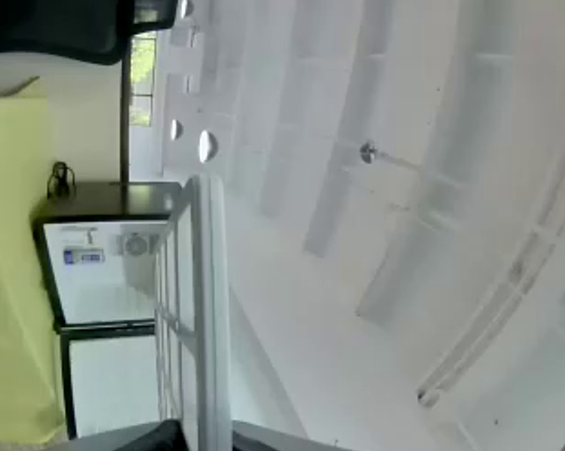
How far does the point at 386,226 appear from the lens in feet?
9.792

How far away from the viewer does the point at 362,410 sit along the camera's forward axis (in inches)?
77.55

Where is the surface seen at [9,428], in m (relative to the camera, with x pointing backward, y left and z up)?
(-0.466, 0.913, -0.688)

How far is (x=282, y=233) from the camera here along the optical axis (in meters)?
4.142

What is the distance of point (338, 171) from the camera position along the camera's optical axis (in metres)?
3.669

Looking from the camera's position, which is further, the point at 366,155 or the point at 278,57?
the point at 278,57

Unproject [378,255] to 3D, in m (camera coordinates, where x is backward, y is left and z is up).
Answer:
(-3.049, -1.044, -0.298)

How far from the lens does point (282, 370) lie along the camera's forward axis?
83.17 inches

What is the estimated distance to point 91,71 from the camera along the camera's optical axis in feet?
2.503

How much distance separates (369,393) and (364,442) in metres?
0.484

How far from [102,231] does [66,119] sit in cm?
45.2

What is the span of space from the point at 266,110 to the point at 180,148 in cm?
136.2

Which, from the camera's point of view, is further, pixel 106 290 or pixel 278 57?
pixel 278 57

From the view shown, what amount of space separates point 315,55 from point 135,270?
3370mm

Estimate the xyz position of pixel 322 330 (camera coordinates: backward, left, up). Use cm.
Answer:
(-271.1, -43.9, -103.0)

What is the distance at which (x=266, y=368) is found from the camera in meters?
2.179

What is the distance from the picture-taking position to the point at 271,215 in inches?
164.54

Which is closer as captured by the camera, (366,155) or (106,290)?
(106,290)

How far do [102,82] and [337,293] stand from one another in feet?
10.439

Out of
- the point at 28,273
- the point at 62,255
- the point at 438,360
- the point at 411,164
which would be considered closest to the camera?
the point at 28,273

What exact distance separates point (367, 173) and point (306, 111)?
1102 millimetres

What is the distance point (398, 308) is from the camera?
9.181 feet

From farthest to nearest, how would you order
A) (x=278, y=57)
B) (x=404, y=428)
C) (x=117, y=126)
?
1. (x=278, y=57)
2. (x=404, y=428)
3. (x=117, y=126)
